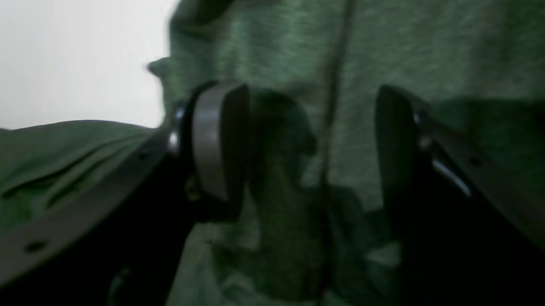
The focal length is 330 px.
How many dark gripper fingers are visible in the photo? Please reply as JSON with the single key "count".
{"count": 2}
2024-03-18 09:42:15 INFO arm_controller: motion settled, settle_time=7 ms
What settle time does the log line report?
7 ms
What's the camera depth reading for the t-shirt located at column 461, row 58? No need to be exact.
around 9 cm
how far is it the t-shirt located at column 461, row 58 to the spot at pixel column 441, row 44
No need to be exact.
around 1 cm
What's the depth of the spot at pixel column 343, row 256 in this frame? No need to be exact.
around 12 cm
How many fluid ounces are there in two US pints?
There are 32 US fluid ounces in two US pints.
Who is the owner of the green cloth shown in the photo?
The photo does not show who owns the green cloth, so I cannot tell.
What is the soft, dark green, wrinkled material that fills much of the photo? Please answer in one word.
Fabric
